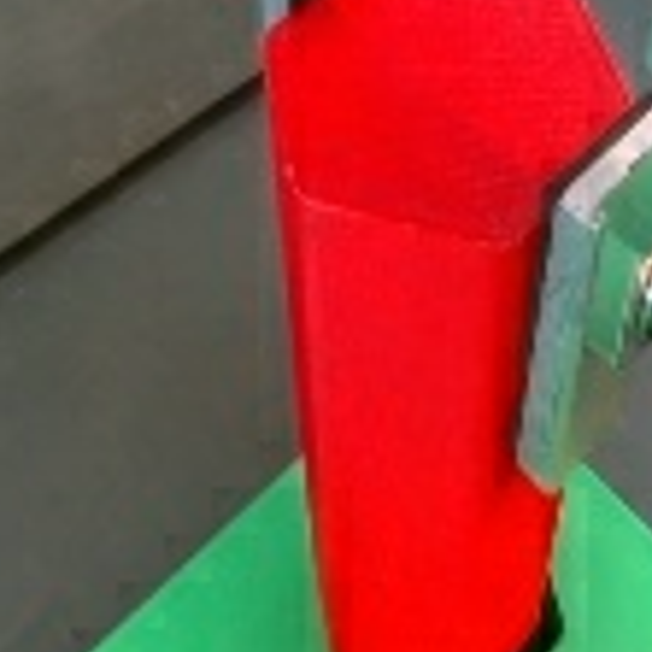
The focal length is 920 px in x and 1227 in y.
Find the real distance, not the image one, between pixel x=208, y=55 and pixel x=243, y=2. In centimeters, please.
2.4 cm

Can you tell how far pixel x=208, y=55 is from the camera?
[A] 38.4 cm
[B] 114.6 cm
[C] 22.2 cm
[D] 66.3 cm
[A]

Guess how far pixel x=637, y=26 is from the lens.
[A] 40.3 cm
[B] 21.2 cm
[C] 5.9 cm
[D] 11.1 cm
[A]

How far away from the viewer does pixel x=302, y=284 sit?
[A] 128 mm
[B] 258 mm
[A]

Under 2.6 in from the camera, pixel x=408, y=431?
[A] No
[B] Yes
[A]

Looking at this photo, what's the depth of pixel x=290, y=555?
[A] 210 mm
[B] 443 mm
[A]

